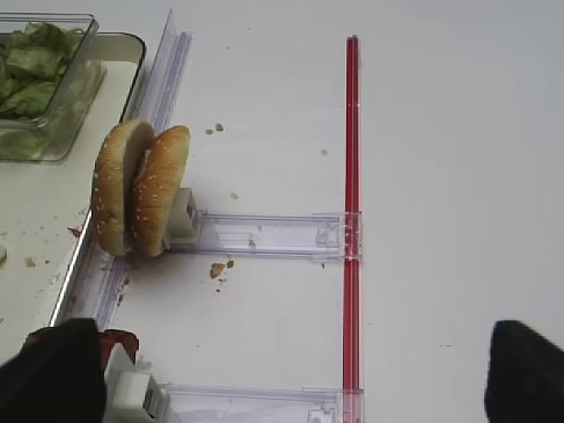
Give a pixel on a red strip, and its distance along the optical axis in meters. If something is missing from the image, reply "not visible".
(352, 264), 0.386 m
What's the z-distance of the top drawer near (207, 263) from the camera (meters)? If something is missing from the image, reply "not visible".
not visible
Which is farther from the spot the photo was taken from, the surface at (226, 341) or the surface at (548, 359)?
The surface at (226, 341)
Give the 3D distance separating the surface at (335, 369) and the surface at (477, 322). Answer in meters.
0.096 m
